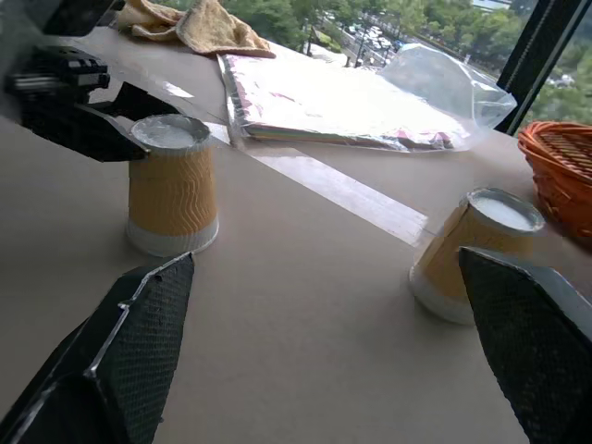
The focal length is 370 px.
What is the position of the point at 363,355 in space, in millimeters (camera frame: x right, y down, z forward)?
(43, 80, 218)

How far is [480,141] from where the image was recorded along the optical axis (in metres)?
0.528

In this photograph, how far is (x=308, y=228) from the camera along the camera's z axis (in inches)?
12.07

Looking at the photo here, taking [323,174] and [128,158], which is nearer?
[128,158]

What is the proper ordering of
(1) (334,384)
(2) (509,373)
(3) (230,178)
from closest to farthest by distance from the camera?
(2) (509,373) → (1) (334,384) → (3) (230,178)

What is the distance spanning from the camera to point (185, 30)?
23.24 inches

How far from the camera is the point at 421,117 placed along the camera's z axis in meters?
0.511

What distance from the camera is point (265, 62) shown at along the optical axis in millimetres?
595

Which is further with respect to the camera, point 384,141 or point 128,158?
point 384,141

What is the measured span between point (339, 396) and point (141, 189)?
172 mm

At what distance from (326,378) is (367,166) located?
26.4 centimetres

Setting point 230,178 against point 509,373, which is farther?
point 230,178

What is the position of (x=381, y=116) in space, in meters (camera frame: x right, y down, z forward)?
(0.121, -0.142, 0.492)

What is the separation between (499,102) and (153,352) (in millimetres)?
584

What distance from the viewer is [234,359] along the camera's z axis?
8.07 inches

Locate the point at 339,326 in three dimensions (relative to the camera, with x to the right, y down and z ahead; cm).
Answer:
(3.0, 6.7, 23.3)

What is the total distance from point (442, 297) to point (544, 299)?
0.192m

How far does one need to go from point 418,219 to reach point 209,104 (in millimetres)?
292

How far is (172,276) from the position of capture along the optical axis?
8.6cm

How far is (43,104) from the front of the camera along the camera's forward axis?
0.205 meters

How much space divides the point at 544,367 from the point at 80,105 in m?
0.237

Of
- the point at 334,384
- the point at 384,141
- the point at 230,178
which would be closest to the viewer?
the point at 334,384

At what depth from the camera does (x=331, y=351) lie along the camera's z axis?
0.218 metres
